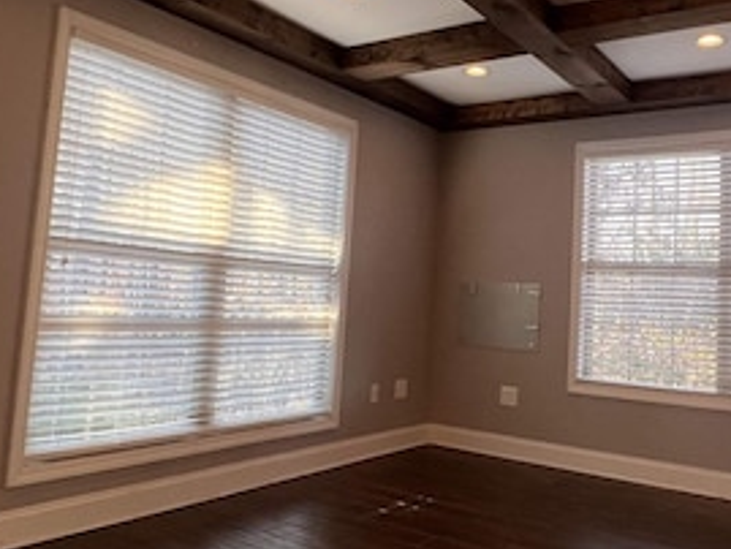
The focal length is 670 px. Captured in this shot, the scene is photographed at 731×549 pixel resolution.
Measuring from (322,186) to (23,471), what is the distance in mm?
2198

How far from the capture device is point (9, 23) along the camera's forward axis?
9.26 feet

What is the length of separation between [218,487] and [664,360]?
2741mm

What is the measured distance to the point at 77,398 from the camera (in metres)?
3.16

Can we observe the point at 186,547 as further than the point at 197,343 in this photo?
No

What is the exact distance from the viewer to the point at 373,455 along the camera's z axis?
4.69 meters

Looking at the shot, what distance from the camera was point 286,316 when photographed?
414 centimetres

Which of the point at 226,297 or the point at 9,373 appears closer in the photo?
the point at 9,373

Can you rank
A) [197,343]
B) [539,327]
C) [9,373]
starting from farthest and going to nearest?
[539,327], [197,343], [9,373]

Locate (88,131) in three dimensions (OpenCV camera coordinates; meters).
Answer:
(-1.21, -0.65, 3.11)

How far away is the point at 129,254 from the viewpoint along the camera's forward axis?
3.30 metres

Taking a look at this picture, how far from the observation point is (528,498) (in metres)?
3.77

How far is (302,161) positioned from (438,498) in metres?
2.10

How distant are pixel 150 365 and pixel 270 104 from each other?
61.0 inches

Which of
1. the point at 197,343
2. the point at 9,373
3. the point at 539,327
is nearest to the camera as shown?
the point at 9,373

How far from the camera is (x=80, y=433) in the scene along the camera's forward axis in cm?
317

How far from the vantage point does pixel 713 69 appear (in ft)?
12.1

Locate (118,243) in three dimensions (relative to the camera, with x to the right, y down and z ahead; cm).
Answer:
(-112, -16, 326)

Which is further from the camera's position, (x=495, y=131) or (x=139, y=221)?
(x=495, y=131)

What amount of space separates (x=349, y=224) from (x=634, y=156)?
1965mm

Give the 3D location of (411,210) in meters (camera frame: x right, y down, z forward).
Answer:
(0.38, -0.49, 4.97)

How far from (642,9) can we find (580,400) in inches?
101

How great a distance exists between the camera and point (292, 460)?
13.6 ft
